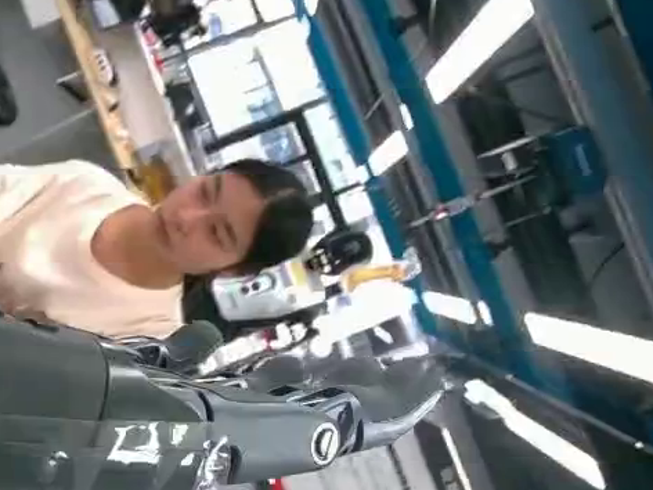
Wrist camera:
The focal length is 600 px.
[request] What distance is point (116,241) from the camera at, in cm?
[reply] 92.2 cm or so.
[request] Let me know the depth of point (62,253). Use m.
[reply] 0.928 m or so.
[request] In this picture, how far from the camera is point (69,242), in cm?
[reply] Roughly 93.2 cm from the viewpoint.
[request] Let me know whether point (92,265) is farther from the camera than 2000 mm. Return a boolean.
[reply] false
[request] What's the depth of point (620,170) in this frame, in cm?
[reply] Around 223.0 cm.
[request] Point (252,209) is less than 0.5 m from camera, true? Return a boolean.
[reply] false
